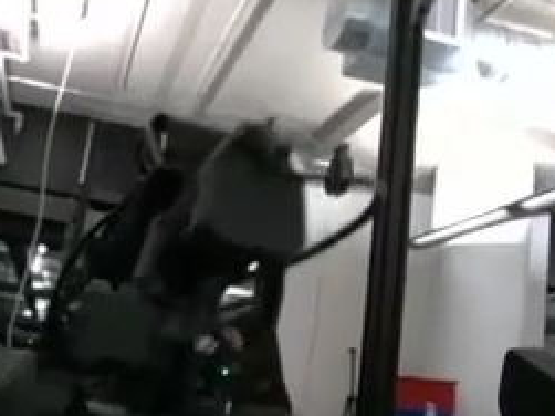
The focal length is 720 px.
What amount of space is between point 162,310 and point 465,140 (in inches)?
165.84

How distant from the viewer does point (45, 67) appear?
14.200ft

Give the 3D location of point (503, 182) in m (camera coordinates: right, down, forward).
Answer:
(1.316, -0.142, 4.402)

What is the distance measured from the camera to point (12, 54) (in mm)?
4032

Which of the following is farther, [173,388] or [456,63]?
[456,63]

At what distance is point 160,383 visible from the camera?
0.386 m

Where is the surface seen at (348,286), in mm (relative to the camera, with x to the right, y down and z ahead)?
(467, 539, 4919)

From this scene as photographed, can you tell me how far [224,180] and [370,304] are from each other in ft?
1.443

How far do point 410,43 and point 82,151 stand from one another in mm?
4461

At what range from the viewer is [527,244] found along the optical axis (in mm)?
4721

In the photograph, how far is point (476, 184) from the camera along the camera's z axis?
176.96 inches

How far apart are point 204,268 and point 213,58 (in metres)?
3.748

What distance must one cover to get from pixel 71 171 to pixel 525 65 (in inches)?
119.97

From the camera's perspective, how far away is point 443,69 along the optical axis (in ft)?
10.447

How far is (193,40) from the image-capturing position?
3874 mm

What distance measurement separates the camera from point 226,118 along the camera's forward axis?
473.4cm

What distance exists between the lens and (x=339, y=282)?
4923mm

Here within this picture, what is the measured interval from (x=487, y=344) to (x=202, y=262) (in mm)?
4568

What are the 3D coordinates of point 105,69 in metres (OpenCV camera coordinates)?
(-1.040, -0.825, 4.269)
